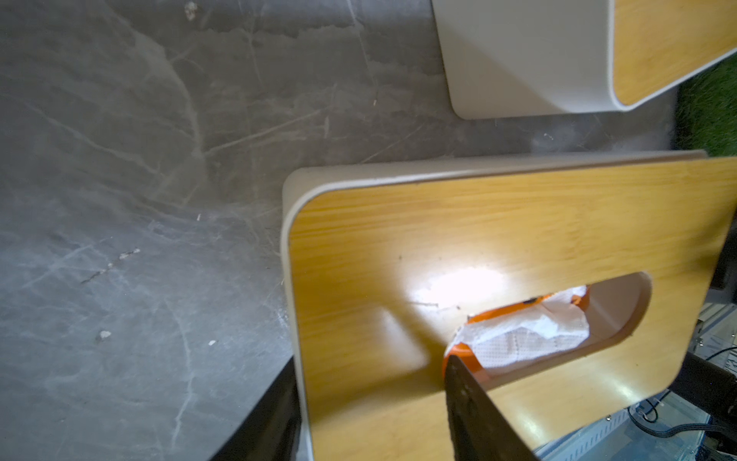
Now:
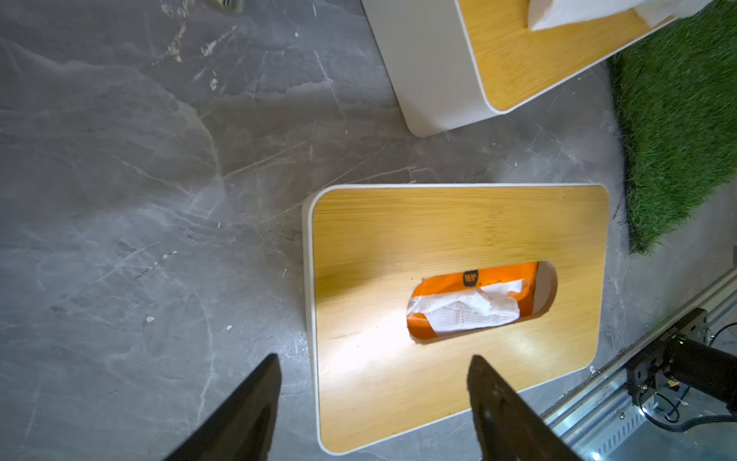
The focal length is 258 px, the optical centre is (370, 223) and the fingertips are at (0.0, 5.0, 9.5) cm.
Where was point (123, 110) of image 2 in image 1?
[44, 37]
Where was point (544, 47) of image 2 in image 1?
[696, 12]
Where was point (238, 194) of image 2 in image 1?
[226, 178]
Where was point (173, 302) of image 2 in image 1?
[137, 314]
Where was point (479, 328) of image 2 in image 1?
[541, 360]
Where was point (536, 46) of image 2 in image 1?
[688, 9]
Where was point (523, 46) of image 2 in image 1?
[674, 7]
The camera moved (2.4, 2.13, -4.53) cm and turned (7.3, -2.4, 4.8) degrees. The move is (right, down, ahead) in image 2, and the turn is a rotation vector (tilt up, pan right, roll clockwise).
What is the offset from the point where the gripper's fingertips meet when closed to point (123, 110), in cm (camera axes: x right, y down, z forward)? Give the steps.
In image 1: (44, 37)
Lens distortion: small
With the camera's turn undone = (44, 37) rotated by (-7.3, 2.4, -4.8) degrees = (80, 114)
Disparity in x = 80 - 123 = -43 px
Pixels from centre = 80 - 370 = -290 px
Depth = (focal length * move right - pixels from centre * move ahead) / disparity = (258 * 2.4 - (-290) * (-4.53)) / (-43) = (619.2 - 1313.7) / (-43) = -694.5 / (-43) = 16.2 cm
Right of the camera ~ -15.6 cm
Down from the camera ~ -6.6 cm
Offset = (right, down, depth) - fingertips = (-15.6, -6.6, 16.2) - (0.0, 5.0, 9.5) = (-15.6, -11.6, 6.7) cm
Between the fingers? no
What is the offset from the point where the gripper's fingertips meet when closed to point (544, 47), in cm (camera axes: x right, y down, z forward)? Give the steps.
In image 1: (696, 12)
Lens distortion: small
With the camera's turn undone = (696, 12) rotated by (-7.3, 2.4, -4.8) degrees = (674, 28)
Disparity in x = 674 - 544 = 130 px
Pixels from centre = 674 - 370 = 304 px
Depth = (focal length * move right - pixels from centre * move ahead) / disparity = (258 * 2.4 - 304 * (-4.53)) / 130 = (619.2 - (-1377.12)) / 130 = 1996.32 / 130 = 15.4 cm
Right of the camera ~ 10.4 cm
Down from the camera ~ -9.8 cm
Offset = (right, down, depth) - fingertips = (10.4, -9.8, 15.4) - (0.0, 5.0, 9.5) = (10.4, -14.8, 5.9) cm
Between the fingers? no
